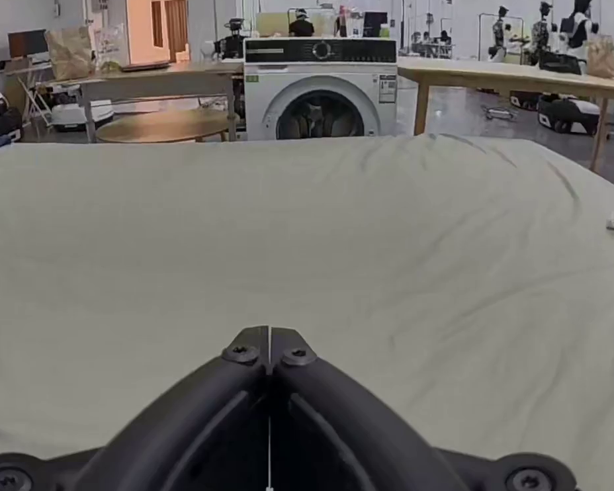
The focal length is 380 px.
Operator: depth from camera for the spot at x=100, y=161
Robot: 2.7 feet
Operator: depth from camera for the spot at x=406, y=12
Robot: 21.4 feet
Operator: depth from camera for the spot at x=131, y=373
Robot: 1.0 feet
Operator: depth from camera for the spot at x=566, y=235
Robot: 1.7 feet
Operator: depth from camera for the spot at x=376, y=84
Robot: 4.3 feet
Operator: depth from camera for the spot at x=350, y=128
Robot: 4.7 feet
Operator: Camera-to-spot at x=200, y=11 range?
Robot: 16.9 feet
